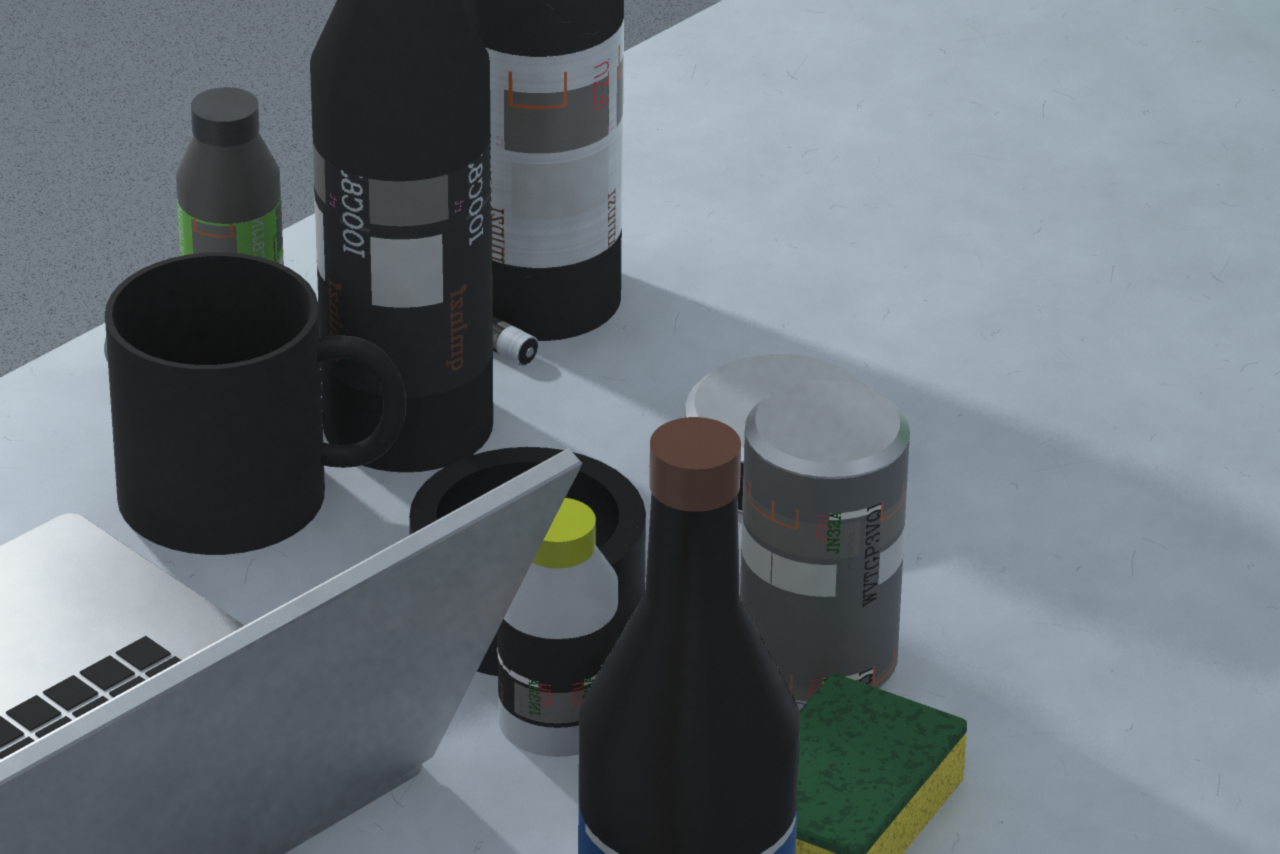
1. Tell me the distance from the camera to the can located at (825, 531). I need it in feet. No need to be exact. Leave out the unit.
6
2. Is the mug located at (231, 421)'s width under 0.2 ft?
no
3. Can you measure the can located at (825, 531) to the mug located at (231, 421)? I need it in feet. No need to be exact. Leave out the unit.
1
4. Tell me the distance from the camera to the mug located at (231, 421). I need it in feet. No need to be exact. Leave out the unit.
6
